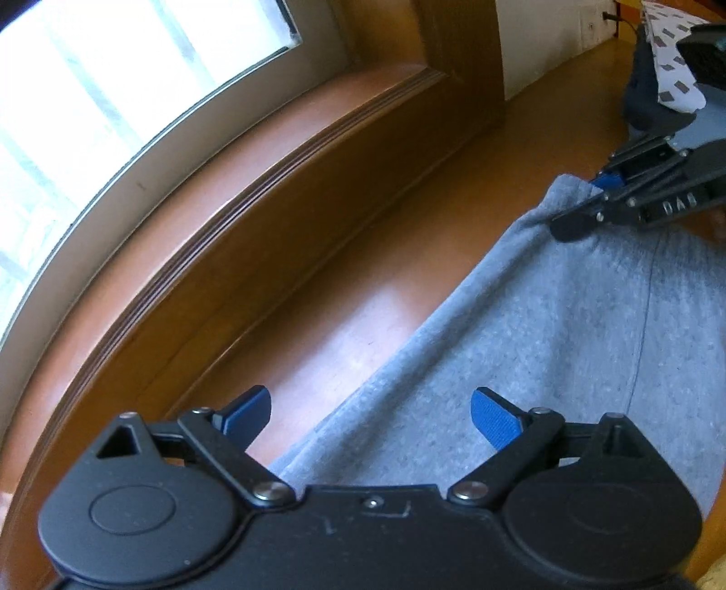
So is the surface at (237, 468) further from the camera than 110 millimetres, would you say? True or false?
False.
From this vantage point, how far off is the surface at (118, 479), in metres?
The camera is 0.05 metres from the surface at (118, 479).
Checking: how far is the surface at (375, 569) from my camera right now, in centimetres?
It's 4 centimetres away.
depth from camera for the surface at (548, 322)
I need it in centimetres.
Estimated at 20 centimetres.
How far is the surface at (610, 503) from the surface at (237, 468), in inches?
It's about 3 inches.
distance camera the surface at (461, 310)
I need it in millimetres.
Depth: 208 millimetres.
